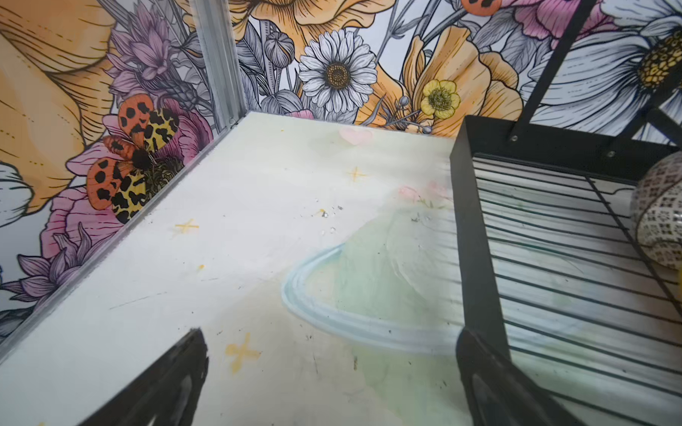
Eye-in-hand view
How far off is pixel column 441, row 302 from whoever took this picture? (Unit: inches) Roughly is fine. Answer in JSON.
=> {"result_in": 8}
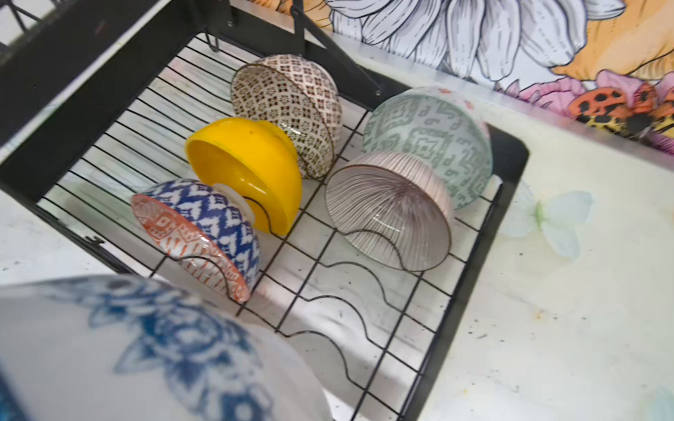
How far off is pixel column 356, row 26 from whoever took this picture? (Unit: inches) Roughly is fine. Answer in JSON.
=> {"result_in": 19}
